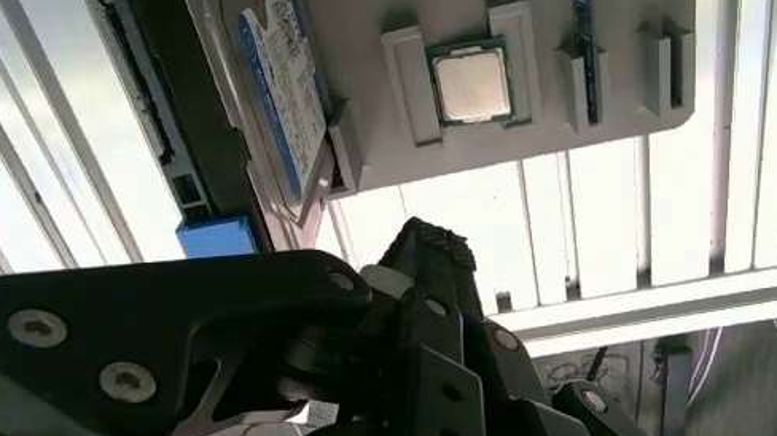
Judging by the image, how wide do you think the processor chip seen at (472, 77) is? Reply in plain English.
Answer: Somewhere near 3 centimetres.
what is distance of the processor chip seen at (472, 77) to the camera
Reply in plain English.
Answer: 28 centimetres from the camera.
